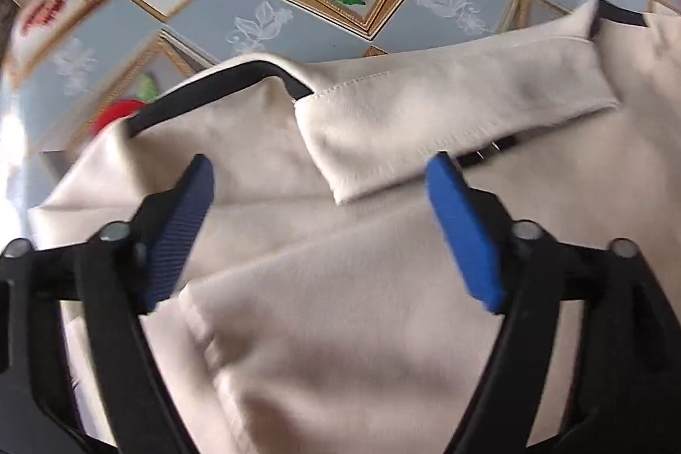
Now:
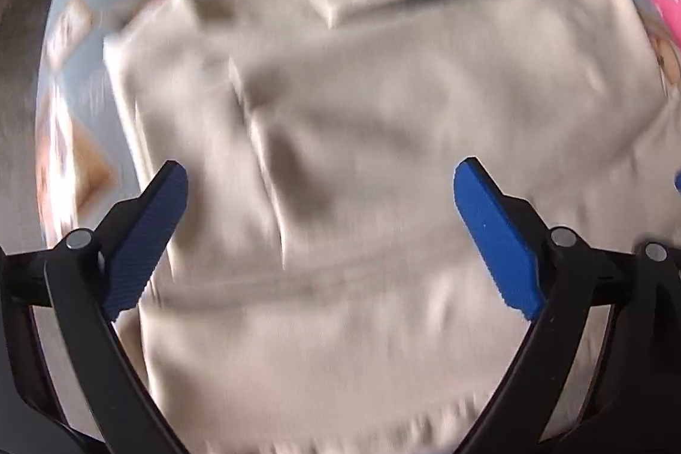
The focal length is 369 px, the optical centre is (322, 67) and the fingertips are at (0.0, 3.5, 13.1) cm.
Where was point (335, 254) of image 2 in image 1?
out of view
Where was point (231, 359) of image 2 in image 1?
out of view
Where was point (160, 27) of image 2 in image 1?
[91, 194]
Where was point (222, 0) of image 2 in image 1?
[174, 148]
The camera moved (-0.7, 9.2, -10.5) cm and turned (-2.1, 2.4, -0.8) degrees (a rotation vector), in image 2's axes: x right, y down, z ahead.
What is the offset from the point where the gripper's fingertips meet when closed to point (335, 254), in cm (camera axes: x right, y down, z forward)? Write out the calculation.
Match in image 1: out of view, so can't triangulate
Estimated depth ≈ 17.9 cm
Right of the camera ≈ 0.7 cm
Down from the camera ≈ 10.0 cm
Offset = (right, down, depth) - fingertips = (0.7, 10.0, 17.9) - (0.0, 3.5, 13.1) = (0.7, 6.5, 4.8) cm
Is that point where the fingertips would close? no
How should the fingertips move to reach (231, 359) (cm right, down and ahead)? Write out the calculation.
Match in image 1: out of view, so can't triangulate
Estimated depth ≈ 14.1 cm
Right of the camera ≈ -4.7 cm
Down from the camera ≈ 15.0 cm
Offset = (right, down, depth) - fingertips = (-4.7, 15.0, 14.1) - (0.0, 3.5, 13.1) = (-4.7, 11.5, 1.0) cm
Is that point where the fingertips would close? no
